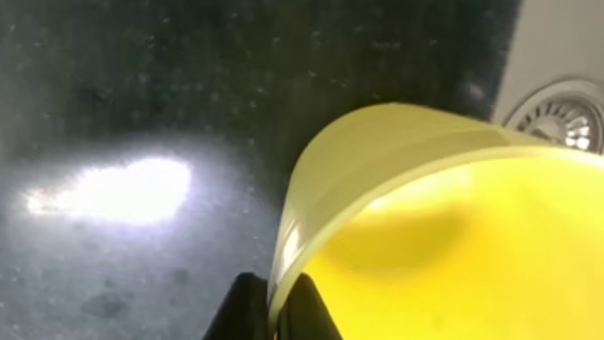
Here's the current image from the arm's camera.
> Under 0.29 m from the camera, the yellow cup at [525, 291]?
yes
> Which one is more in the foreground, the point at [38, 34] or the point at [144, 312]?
the point at [38, 34]
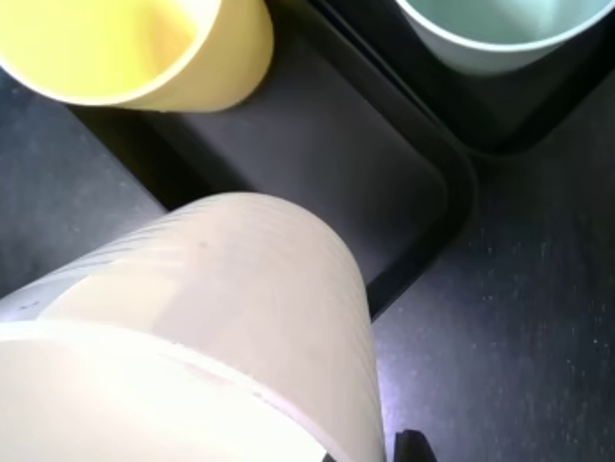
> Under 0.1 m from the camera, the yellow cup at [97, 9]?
no
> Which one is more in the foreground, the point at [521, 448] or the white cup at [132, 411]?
the white cup at [132, 411]
